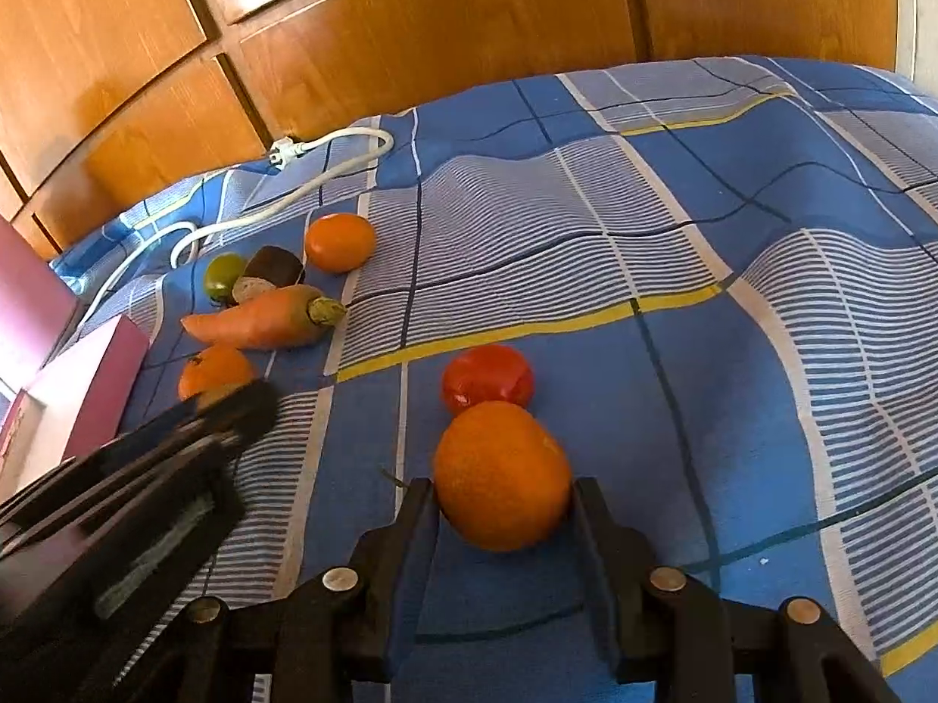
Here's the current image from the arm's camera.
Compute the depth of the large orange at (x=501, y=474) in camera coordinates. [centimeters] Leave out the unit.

10.9

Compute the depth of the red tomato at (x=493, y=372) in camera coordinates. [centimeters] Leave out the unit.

14.8

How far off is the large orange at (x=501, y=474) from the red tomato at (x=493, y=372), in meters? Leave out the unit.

0.045

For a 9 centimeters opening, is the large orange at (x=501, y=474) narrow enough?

yes

